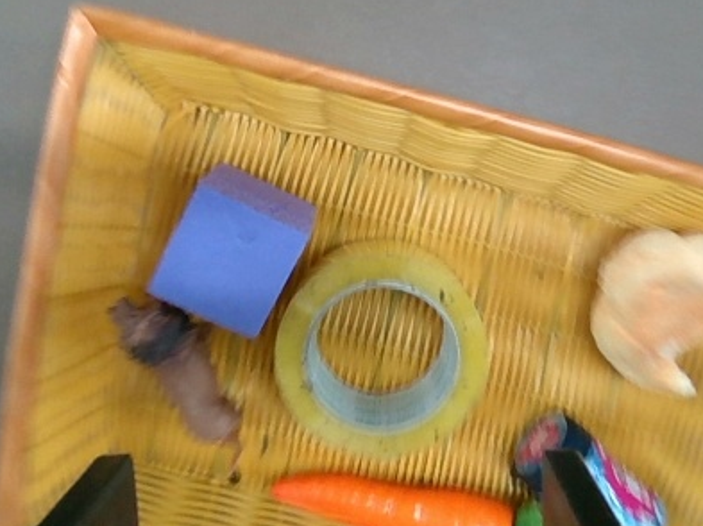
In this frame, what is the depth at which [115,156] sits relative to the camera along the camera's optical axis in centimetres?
35.9

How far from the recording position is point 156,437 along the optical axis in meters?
0.42

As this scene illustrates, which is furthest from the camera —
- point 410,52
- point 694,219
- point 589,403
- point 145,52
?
point 589,403

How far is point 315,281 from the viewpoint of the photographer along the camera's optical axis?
362 millimetres

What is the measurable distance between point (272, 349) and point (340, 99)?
0.518ft

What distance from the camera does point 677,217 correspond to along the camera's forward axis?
0.36 metres

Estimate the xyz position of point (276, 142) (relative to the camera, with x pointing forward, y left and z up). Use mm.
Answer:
(391, 42, 69)

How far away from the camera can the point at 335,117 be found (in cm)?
35.2

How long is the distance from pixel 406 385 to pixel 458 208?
0.11 meters

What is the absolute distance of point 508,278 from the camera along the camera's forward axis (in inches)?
15.79

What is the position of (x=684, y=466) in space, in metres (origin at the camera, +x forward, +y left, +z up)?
(0.394, -0.190, -0.116)

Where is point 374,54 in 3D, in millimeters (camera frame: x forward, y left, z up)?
(386, -13, 119)

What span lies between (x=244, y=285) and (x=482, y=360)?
0.13 metres

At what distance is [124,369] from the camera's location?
0.41m

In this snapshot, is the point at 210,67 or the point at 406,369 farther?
the point at 406,369

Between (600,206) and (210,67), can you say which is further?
(600,206)

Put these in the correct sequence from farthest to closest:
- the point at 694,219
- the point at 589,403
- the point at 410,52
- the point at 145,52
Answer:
the point at 589,403 → the point at 410,52 → the point at 694,219 → the point at 145,52

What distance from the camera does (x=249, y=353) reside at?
0.41 meters

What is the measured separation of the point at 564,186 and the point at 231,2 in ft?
0.69

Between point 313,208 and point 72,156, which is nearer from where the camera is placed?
point 72,156

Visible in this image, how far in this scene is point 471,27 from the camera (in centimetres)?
38.1

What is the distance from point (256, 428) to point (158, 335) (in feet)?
0.35

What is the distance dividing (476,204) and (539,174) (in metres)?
0.05
